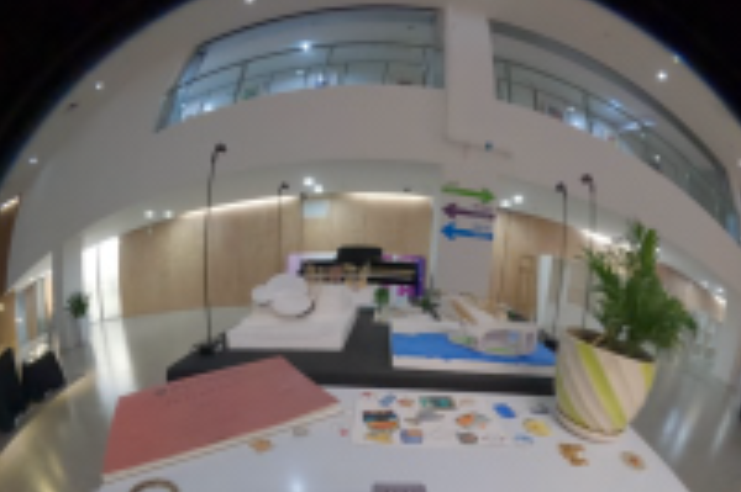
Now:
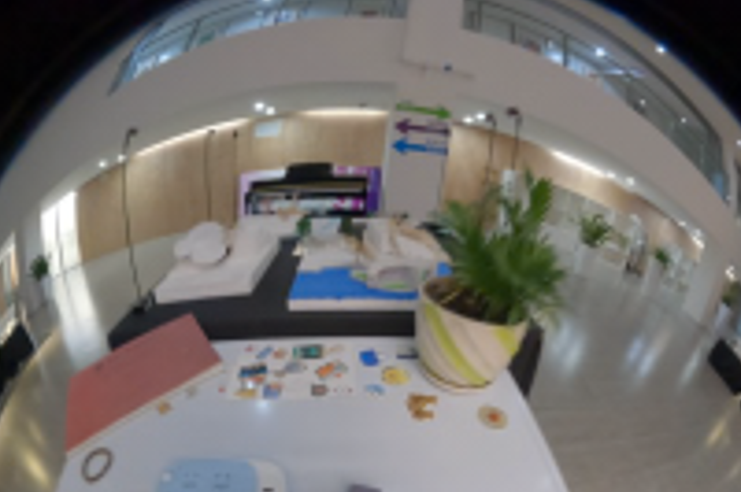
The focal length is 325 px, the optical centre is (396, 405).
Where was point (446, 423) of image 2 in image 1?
[598, 468]
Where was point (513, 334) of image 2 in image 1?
[652, 373]
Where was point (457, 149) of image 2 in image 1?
[498, 235]
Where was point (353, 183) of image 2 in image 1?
[404, 269]
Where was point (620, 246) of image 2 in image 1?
hidden
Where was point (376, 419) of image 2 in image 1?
[538, 467]
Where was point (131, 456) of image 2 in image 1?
out of view
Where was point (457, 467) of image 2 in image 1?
out of view
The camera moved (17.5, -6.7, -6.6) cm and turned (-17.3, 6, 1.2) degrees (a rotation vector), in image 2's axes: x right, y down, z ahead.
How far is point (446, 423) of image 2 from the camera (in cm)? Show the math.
In image 1: (598, 468)
Lens distortion: too large to triangulate
Depth: about 49.1 cm
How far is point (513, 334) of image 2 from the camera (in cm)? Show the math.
In image 1: (652, 373)
Lens distortion: too large to triangulate
Depth: about 44.4 cm
